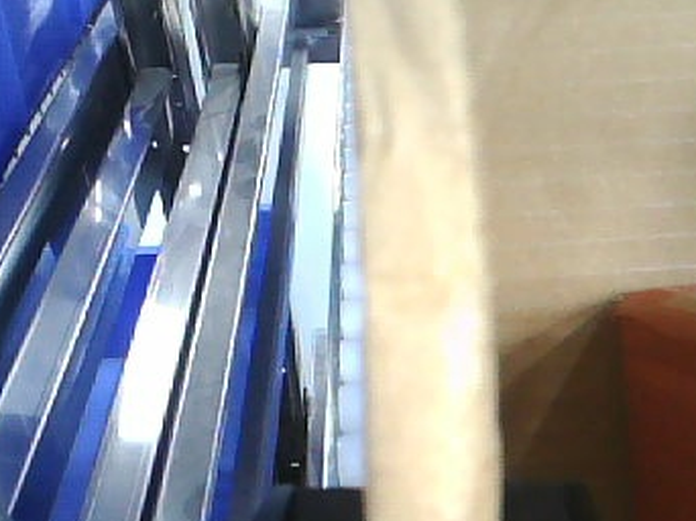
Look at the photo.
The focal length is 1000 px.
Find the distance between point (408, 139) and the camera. Roughly 8.0 centimeters
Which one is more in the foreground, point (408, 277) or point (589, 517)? Point (408, 277)
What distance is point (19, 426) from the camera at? Roughly 52.5 centimeters
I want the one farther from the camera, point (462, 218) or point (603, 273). Point (603, 273)
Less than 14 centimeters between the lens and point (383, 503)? Yes
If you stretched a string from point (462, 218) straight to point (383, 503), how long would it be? Roughly 2.3 centimeters
